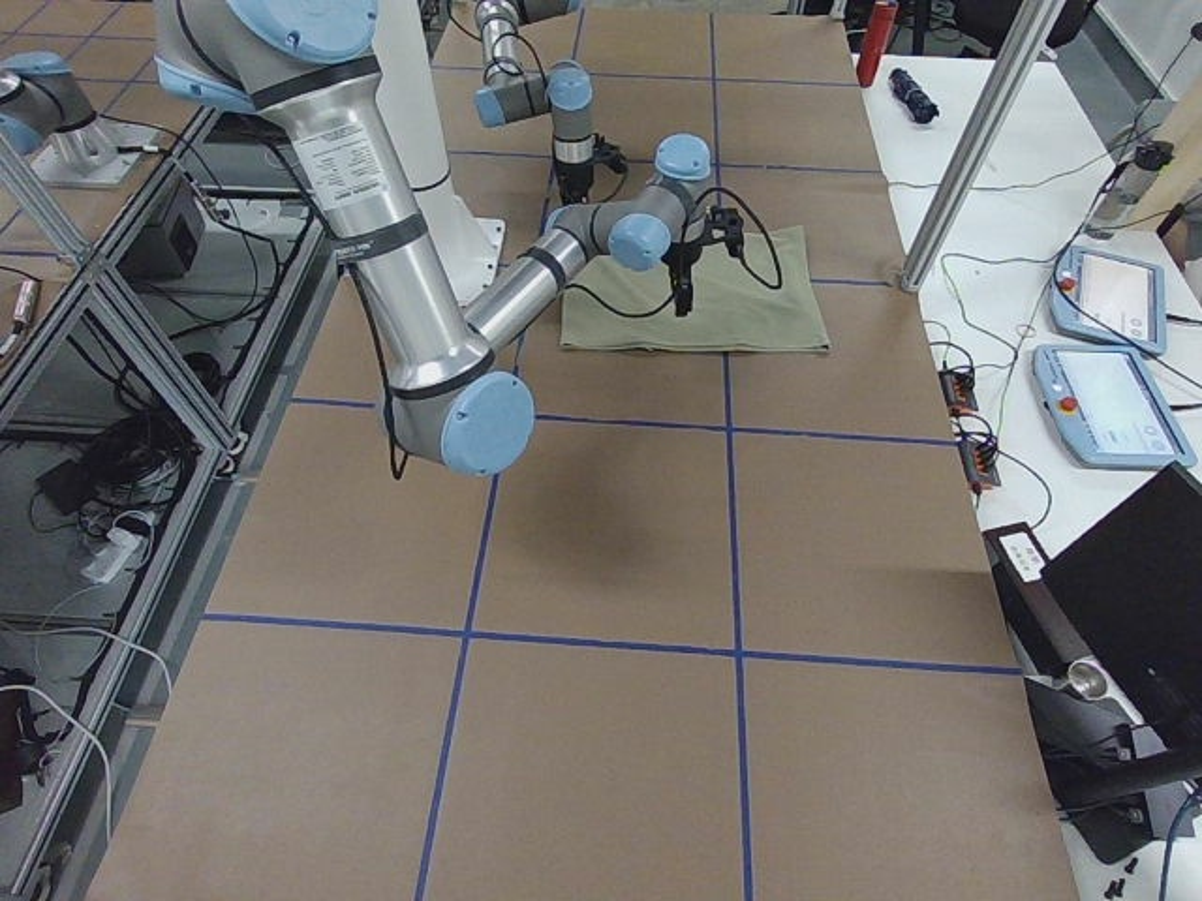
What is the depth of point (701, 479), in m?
1.18
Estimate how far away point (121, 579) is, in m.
1.85
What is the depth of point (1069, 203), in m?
1.78
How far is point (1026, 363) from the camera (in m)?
1.46
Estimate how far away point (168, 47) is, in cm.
63.2
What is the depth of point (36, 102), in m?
1.51
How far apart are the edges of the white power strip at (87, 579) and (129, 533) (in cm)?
17.1
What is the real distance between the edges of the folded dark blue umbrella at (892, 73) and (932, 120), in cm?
24.1
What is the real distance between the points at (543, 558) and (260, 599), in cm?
43.2
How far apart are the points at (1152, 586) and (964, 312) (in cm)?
86.5
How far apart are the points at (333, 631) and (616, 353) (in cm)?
69.7
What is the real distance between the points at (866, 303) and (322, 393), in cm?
108.3
